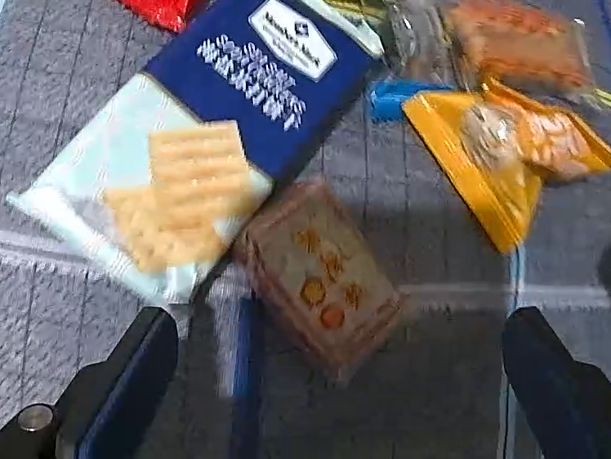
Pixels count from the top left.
[request] In a horizontally flipped copy of this photo, which side of the blue cracker pack located at [214, 123] would the small brown pack located at [320, 279] be on: right or left?
[reply] Left.
[request] If the photo were rotated 90 degrees clockwise, which would be further right: the blue cracker pack located at [214, 123] or the small brown pack located at [320, 279]?
[reply] The blue cracker pack.
[request] Suppose the image is mirrored top-to-bottom; is the small brown pack located at [320, 279] then positioned lower in it than the blue cracker pack located at [214, 123]?
[reply] No.
[request] If the image were flipped so that left becomes right, which side of the blue cracker pack located at [214, 123] would the small brown pack located at [320, 279] be on, right or left?
[reply] Left.
